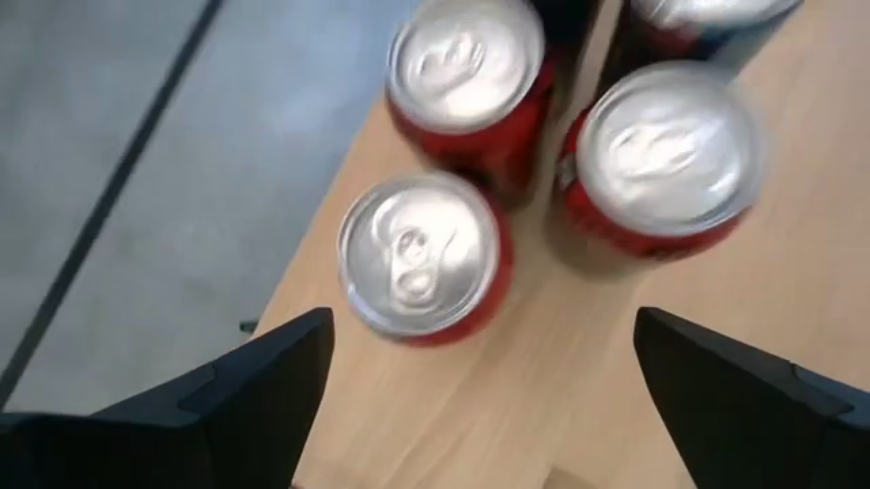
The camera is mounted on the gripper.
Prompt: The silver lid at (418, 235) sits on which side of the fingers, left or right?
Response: left

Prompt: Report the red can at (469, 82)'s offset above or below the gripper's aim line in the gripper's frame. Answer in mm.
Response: You'd move 58 mm up.

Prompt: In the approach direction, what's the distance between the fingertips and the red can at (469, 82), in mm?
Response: 56 mm ahead.

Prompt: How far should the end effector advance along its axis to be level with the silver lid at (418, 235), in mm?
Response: About 39 mm.

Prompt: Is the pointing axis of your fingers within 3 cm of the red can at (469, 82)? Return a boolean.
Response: false

